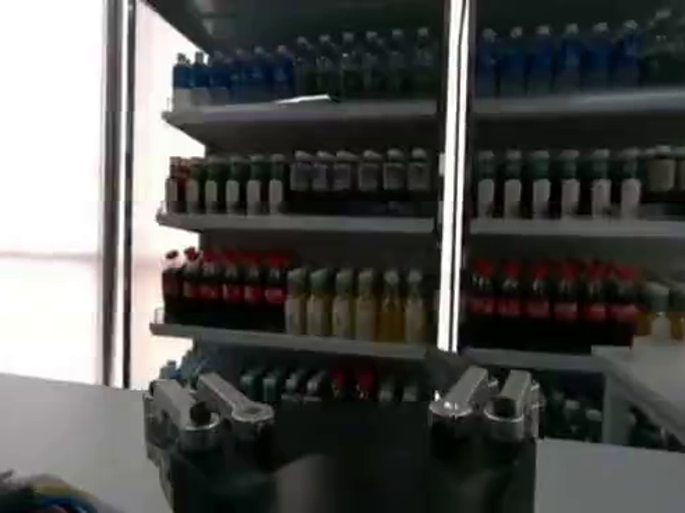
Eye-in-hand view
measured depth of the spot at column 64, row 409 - 0.58 m.
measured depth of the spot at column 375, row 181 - 1.39 m.
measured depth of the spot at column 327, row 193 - 1.43 m.
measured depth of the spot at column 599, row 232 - 1.23 m.
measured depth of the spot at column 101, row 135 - 2.29 m.
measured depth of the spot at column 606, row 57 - 1.29 m.
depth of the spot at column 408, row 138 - 1.55 m.
